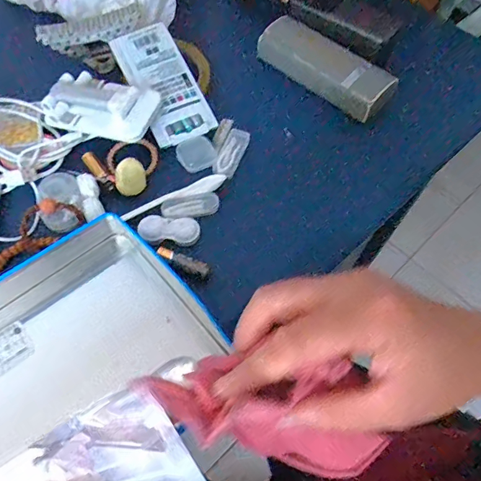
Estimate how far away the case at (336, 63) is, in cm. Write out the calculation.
Edges: (264, 29), (385, 104)
Physical size ≈ 16.5 cm
Size in pixels = √((385 - 264)² + (104 - 29)²) = 142 px
Focal length ≈ 420 px
Distance from the camera = focal length · physical size / size in pixels = 420 · 16.5 / 142 = 48.8 cm
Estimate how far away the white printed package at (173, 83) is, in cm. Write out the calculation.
Edges: (136, 30), (191, 139)
Physical size ≈ 12.9 cm
Size in pixels = √((191 - 136)² + (139 - 30)²) = 122 px
Distance from the camera = focal length · physical size / size in pixels = 420 · 12.9 / 122 = 44.4 cm
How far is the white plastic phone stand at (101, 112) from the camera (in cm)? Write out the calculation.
Edges: (47, 94), (152, 122)
Physical size ≈ 10.8 cm
Size in pixels = √((152 - 47)² + (122 - 94)²) = 109 px
Distance from the camera = focal length · physical size / size in pixels = 420 · 10.8 / 109 = 41.6 cm
